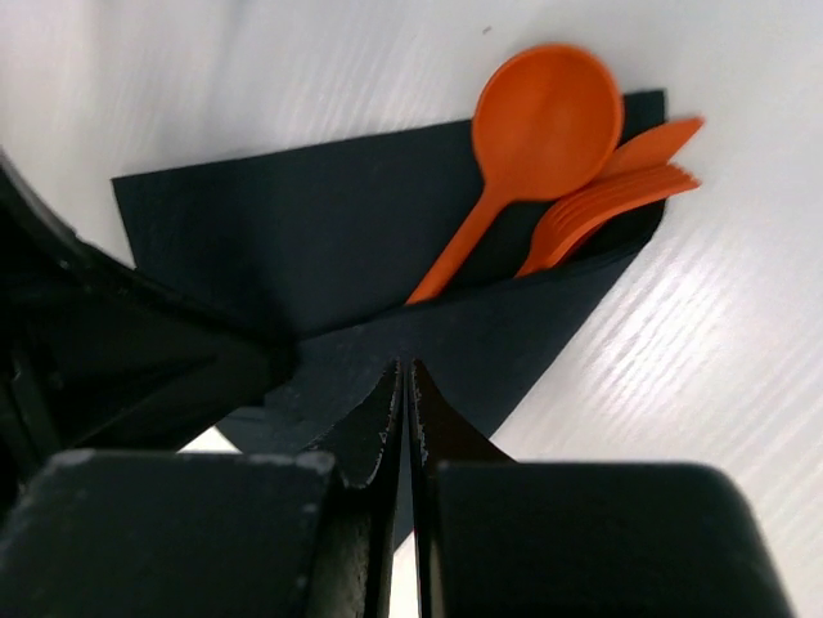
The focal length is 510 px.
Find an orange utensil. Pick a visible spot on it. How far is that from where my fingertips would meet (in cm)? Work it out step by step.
Where the fingertips would meet: pixel (404, 369), depth: about 14.9 cm
Orange utensil: pixel (587, 209), depth: about 14.8 cm
Ahead = object depth - fingertip depth = 14.8 - 14.9 = -0.1 cm
Right of the fingertips: about 5.4 cm
Down from the fingertips: about -4.7 cm
Distance = sqrt(ahead^2 + right^2 + down^2) = sqrt((-0.1)^2 + 5.4^2 + (-4.7)^2) = 7.2 cm
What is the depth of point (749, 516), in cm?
3.3
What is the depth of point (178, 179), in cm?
18.8
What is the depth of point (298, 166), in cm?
17.6
